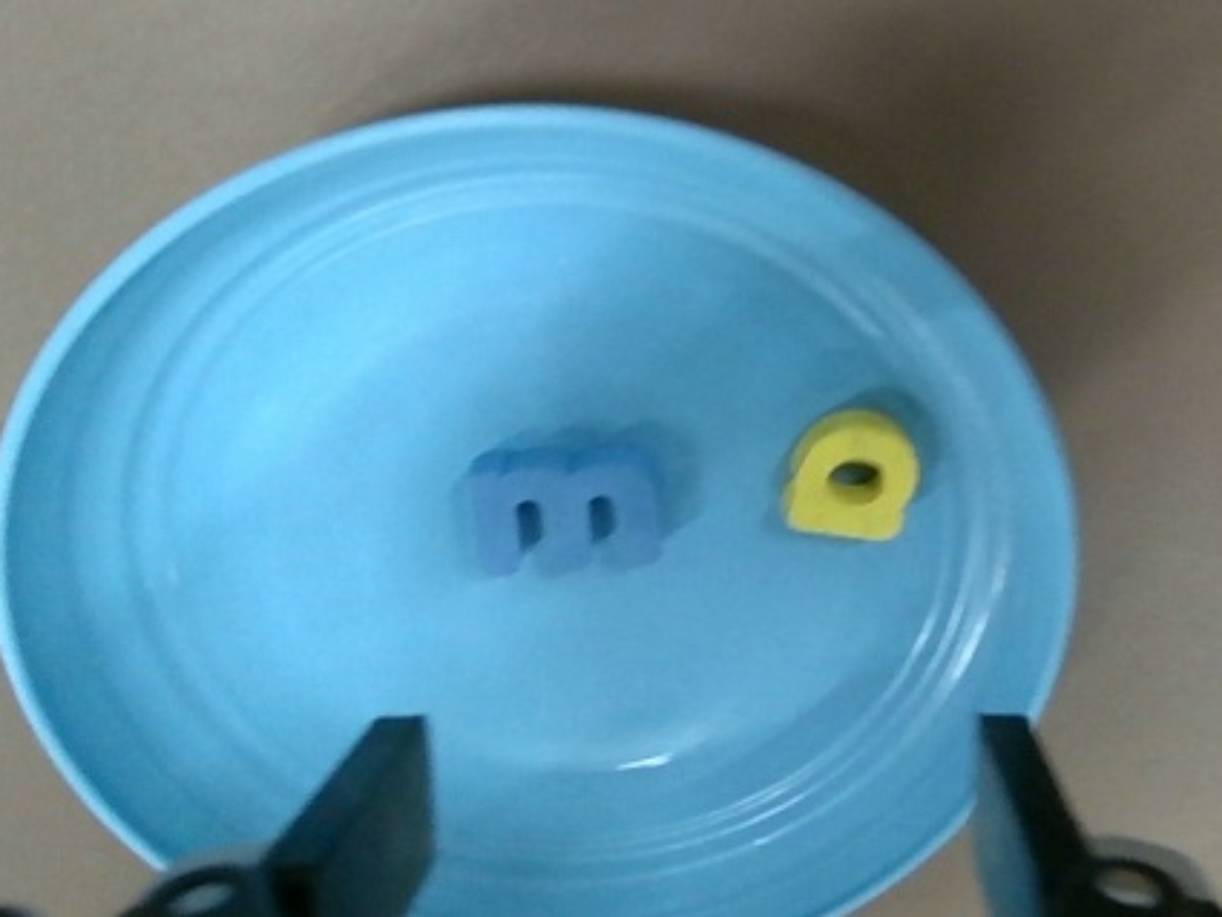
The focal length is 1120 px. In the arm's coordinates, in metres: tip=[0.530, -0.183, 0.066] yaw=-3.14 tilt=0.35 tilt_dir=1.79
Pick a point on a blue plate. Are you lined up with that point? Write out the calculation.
Blue plate: pixel (697, 745)
Where the gripper would land: (695, 511)
Error right in the picture ≈ -0.003 m
Error up in the picture ≈ -0.059 m
Picture right, in the arm's axes = (cos(yaw), sin(yaw)) = (cos(-3.14), sin(-3.14)) = (-1.000, -0.002)
Picture up, in the arm's axes = (-sin(yaw), cos(yaw)) = (0.002, -1.000)
Move = error right × picture right + error up × picture up = -0.003 × (-1.000, -0.002) + (-0.059) × (0.002, -1.000) = (0.003, 0.059) m
Goal = tip + move = (0.530, -0.183) + (0.003, 0.059) = (0.533, -0.124) m
Distance to move = √(0.003² + 0.059²) = 0.059 m
Lined up (within 0.02 m)? 0.059 ≥ 0.02, so no
